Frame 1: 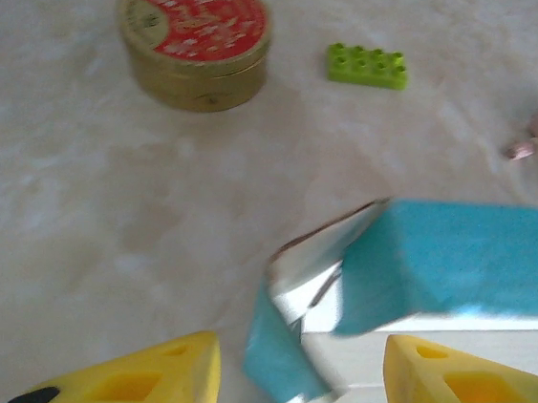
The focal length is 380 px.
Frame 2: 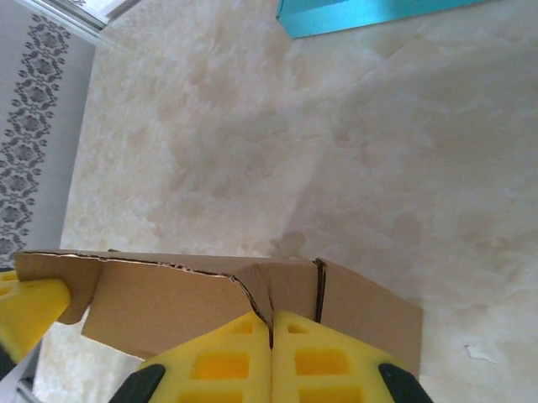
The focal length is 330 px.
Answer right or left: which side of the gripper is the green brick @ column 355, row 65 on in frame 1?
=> right
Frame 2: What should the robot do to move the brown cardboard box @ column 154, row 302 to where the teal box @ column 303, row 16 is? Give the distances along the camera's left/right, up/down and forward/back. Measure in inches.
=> 3.5 inches to the right / 8.9 inches up / 5.8 inches forward
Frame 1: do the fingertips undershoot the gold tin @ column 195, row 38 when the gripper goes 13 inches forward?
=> no
